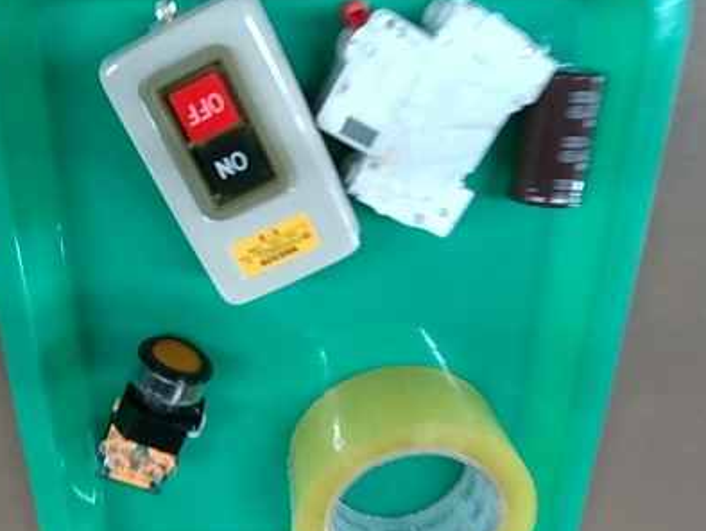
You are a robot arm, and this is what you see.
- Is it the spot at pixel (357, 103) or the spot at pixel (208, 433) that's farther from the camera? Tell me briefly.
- The spot at pixel (208, 433) lies farther out.
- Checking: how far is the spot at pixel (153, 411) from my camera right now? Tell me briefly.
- Somewhere near 29.3 cm.
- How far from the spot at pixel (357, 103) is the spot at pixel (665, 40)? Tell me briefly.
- 11.3 cm
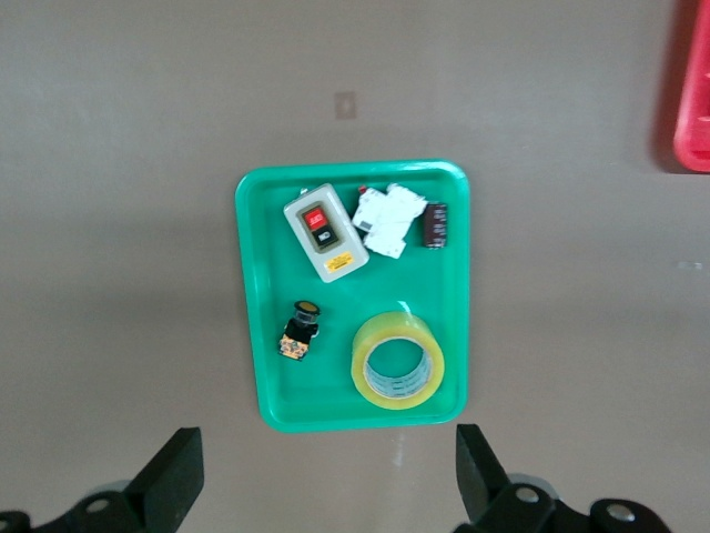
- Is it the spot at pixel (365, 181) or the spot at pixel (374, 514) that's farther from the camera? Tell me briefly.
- The spot at pixel (374, 514) lies farther out.
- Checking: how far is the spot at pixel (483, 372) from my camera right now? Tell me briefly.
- Somewhere near 57.0 cm.
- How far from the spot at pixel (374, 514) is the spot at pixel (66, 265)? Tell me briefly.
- 53.2 cm
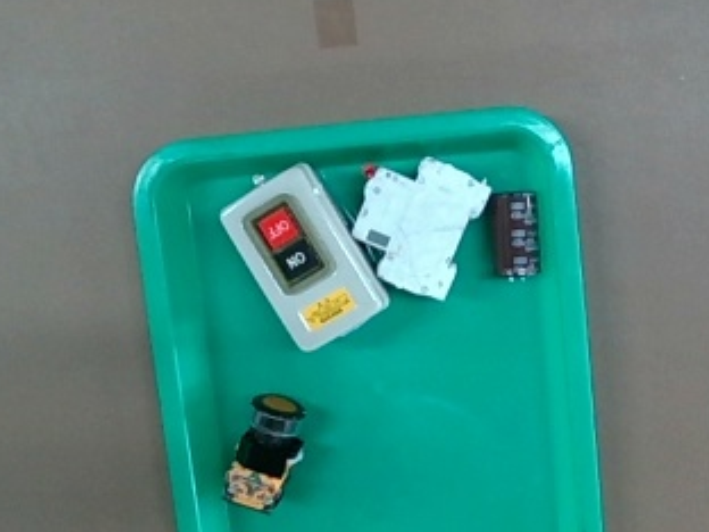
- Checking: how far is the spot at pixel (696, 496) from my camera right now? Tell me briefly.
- Somewhere near 54.5 cm.
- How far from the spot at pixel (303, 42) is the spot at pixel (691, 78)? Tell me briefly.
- 23.8 cm
